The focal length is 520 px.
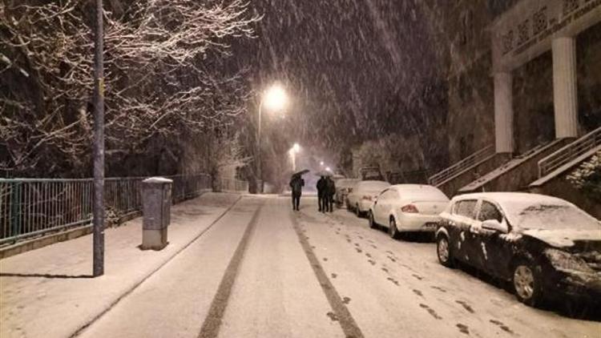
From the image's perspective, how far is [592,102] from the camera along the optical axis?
22125 millimetres

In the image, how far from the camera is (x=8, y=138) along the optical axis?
41.3ft

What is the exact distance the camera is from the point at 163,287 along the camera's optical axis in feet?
26.5

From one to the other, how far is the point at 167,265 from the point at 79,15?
784 cm

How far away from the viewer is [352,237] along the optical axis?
1418 cm

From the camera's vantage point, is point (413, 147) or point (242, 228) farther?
point (413, 147)

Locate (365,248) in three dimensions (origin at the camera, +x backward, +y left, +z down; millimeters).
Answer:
(-12125, -1496, 1849)

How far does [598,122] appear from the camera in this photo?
21875 millimetres

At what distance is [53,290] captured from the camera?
7348 mm

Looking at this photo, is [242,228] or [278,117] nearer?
[242,228]

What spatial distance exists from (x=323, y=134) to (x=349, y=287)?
62.7 meters

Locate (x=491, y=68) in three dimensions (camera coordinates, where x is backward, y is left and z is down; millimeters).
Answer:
(-26203, -9579, -5040)

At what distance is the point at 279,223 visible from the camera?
17.8 meters

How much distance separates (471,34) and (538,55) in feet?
22.8

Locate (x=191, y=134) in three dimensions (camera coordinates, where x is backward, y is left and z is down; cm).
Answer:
(-2448, 509, -163)

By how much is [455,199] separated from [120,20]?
901 centimetres

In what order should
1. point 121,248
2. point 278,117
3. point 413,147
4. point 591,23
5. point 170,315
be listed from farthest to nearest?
point 278,117 → point 413,147 → point 591,23 → point 121,248 → point 170,315

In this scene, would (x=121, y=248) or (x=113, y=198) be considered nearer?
(x=121, y=248)

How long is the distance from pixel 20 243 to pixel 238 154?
40.2m

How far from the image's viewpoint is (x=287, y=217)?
65.6ft

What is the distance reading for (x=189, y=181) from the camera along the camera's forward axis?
28.7m

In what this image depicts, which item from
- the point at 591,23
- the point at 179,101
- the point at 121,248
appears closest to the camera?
the point at 121,248

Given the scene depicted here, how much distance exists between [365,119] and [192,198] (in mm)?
30785
